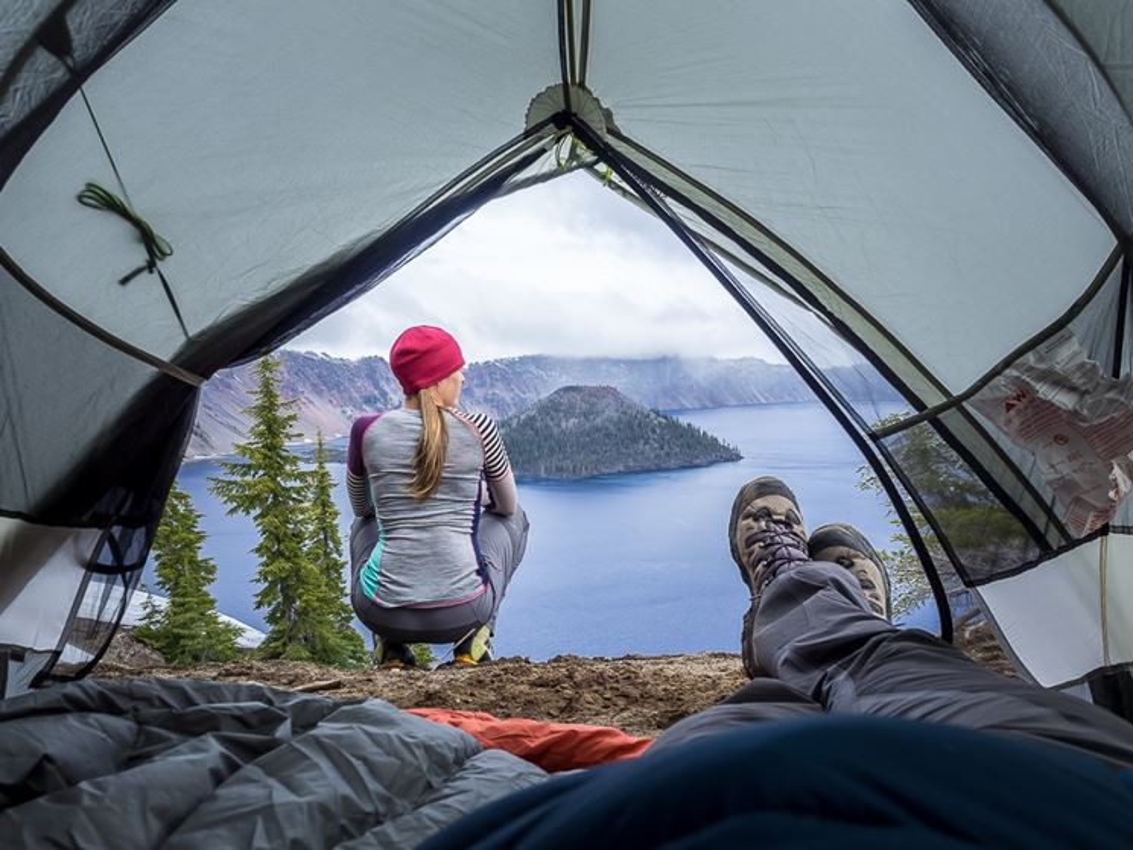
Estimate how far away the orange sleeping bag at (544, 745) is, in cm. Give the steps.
Edge pixels: (408, 711), (652, 739)
True span ≈ 36.7 cm
Apparent span = √((652 - 408)² + (739 - 711)²) = 246 px
Focal length ≈ 850 px
Depth = focal length · true span / apparent span = 850 · 36.7 / 246 = 126.8 cm
